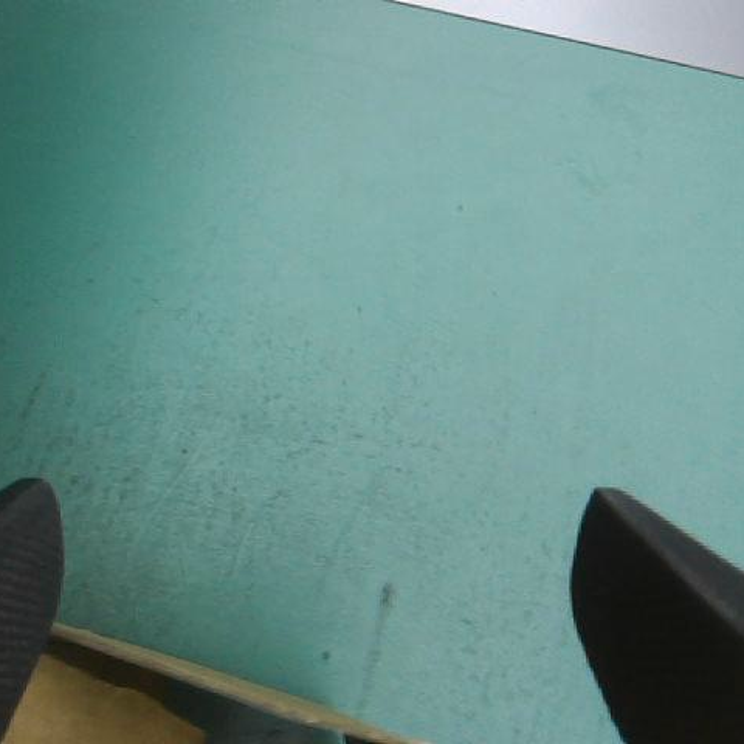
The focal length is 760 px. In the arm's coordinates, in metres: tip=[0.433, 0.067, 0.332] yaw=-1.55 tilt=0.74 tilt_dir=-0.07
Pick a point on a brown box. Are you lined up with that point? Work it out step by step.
Brown box: pixel (98, 706)
Spot straight below the gripper: (264, 601)
Gap right in the image ≈ -0.069 m
Gap up in the image ≈ -0.043 m
Image right, in the arm's axes = (cos(yaw), sin(yaw)) = (cos(-1.55), sin(-1.55)) = (0.021, -1.000)
Image up, in the arm's axes = (-sin(yaw), cos(yaw)) = (1.000, 0.021)
Move = gap right * image right + gap up * image up = -0.069 * (0.021, -1.000) + (-0.043) * (1.000, 0.021) = (-0.044, 0.068) m
New position = tip + move = (0.433, 0.067) + (-0.044, 0.068) = (0.389, 0.135) m
Distance to move = sqrt((-0.044)^2 + 0.068^2) = 0.081 m
Lined up (within 0.02 m)? 0.081 >= 0.02, so no
